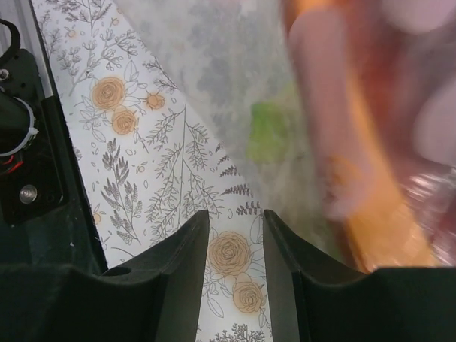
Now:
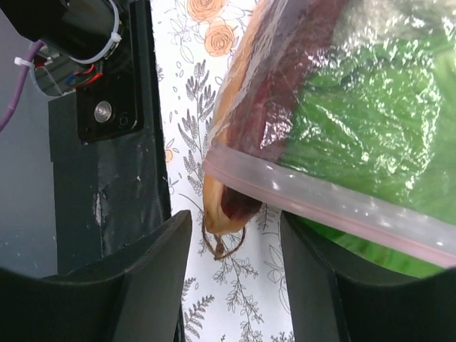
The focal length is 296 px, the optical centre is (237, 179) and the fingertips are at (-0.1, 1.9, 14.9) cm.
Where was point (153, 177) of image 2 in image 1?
[86, 240]
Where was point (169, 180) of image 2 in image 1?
[101, 238]
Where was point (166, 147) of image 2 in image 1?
[93, 212]
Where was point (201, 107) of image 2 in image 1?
[118, 175]
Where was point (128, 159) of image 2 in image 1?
[59, 230]
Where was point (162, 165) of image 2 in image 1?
[92, 228]
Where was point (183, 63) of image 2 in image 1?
[97, 143]
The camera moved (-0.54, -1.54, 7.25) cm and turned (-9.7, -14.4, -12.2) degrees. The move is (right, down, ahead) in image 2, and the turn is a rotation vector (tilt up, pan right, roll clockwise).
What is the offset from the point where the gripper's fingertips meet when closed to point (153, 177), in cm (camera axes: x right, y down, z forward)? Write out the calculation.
In image 1: (86, 240)
Lens distortion: small, but the shift is too small to rely on once the turn is undone
Depth by eye ≈ 25.2 cm
Right of the camera = (x - centre x) * depth / focal length = (153 - 237) * 25.2 / 296 = -7.2 cm
Down from the camera = (y - centre y) * depth / focal length = (177 - 179) * 25.2 / 296 = -0.2 cm
Offset = (right, down, depth) - fingertips = (-7.2, -0.2, 25.2) - (-0.1, 1.9, 14.9) = (-7.1, -2.1, 10.3) cm
Would closing now pinch that exact spot? no
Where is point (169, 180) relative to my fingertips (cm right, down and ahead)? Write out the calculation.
In image 1: (101, 238)
Lens distortion: small
Corrected for the turn = (101, 238) rotated by (9.7, 14.4, 12.2) degrees = (181, 165)
Shift in y = 165 - 180 = -15 px
Pixels from centre = 165 - 179 = -14 px
Depth = (focal length * move down - pixels from centre * move ahead) / shift = (296 * (-1.54) - (-14) * 7.25) / (-15) = (-455.84 - (-101.5)) / (-15) = -354.34 / (-15) = 23.6 cm
Right of the camera = (x - centre x) * depth / focal length = (169 - 237) * 23.6 / 296 = -5.4 cm
Down from the camera = (y - centre y) * depth / focal length = (180 - 179) * 23.6 / 296 = 0.1 cm
Offset = (right, down, depth) - fingertips = (-5.4, 0.1, 23.6) - (-0.1, 1.9, 14.9) = (-5.3, -1.8, 8.7) cm
Would closing now pinch that exact spot? no
